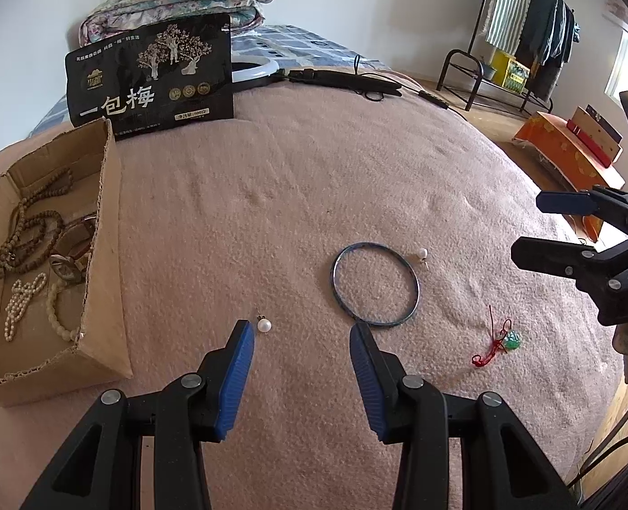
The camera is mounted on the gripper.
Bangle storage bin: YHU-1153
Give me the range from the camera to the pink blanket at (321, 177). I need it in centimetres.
26.4

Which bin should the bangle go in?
Bin YHU-1153

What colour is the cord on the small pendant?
The cord on the small pendant is red.

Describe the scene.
A robot gripper hovers over a bed with a few pieces of jewellery spread on it, including a bangle and a small pendant. A cardboard box holding beads and other jewellery sits on the left, near a black package. Clothes hang on a rack in the background.

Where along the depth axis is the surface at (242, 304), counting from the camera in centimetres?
17.6

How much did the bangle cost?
The photo can't show what the bangle cost, so I can't tell.

